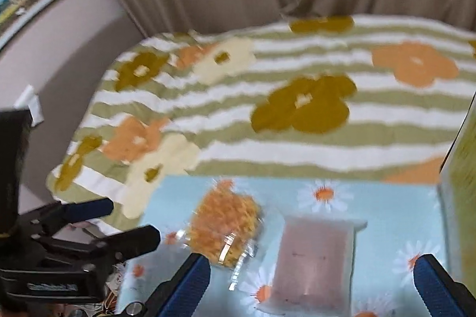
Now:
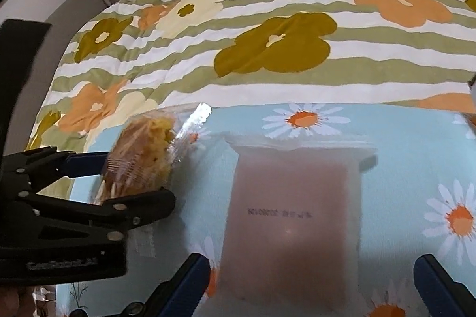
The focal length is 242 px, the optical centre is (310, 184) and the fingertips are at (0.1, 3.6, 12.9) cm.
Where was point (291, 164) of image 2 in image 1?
[315, 228]
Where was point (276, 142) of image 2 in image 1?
[307, 214]
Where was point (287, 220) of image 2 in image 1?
[312, 260]
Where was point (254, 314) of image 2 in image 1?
[292, 310]
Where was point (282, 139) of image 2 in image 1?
[311, 212]
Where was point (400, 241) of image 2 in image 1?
[377, 274]
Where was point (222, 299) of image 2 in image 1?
[275, 301]
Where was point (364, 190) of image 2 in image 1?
[357, 243]
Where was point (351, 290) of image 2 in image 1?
[345, 301]
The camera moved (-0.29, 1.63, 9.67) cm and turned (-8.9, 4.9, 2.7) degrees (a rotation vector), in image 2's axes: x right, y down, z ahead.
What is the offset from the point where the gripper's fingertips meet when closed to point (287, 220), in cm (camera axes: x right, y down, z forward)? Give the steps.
Match in image 1: (312, 260)
Lens distortion: small
Without the rotation = (312, 260) rotated by (8.9, -4.9, -2.7) degrees = (294, 221)
Shift in x = 294 − 287 = 7 px, too small to triangulate
Depth ≈ 13.1 cm
Right of the camera = (x − centre x) × depth / focal length = (287 − 310) × 13.1 / 242 = -1.2 cm
Down from the camera = (y − centre y) × depth / focal length = (220 − 184) × 13.1 / 242 = 1.9 cm
From the fingertips = (right, down, depth) − fingertips = (-1.2, 1.9, 13.1) − (0.1, 3.6, 12.9) = (-1.3, -1.7, 0.2) cm
Between the fingers? maybe
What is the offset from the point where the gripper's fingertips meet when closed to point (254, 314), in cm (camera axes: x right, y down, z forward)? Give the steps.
Match in image 1: (292, 310)
Lens distortion: too large to triangulate
Depth ≈ 11.5 cm
Right of the camera ≈ -3.0 cm
Down from the camera ≈ 7.1 cm
From the fingertips = (right, down, depth) − fingertips = (-3.0, 7.1, 11.5) − (0.1, 3.6, 12.9) = (-3.1, 3.5, -1.4) cm
Between the fingers? no
